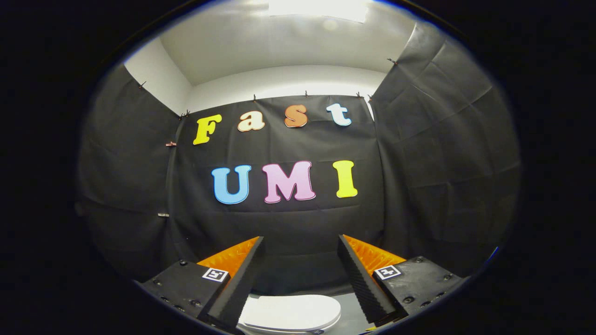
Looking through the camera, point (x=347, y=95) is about 156.1cm away.
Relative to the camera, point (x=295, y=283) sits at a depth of 85.2cm.
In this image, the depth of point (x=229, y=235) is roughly 93.5cm.
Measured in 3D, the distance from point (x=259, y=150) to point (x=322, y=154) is 50.9cm.
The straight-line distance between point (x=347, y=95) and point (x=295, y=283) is 223.4cm.
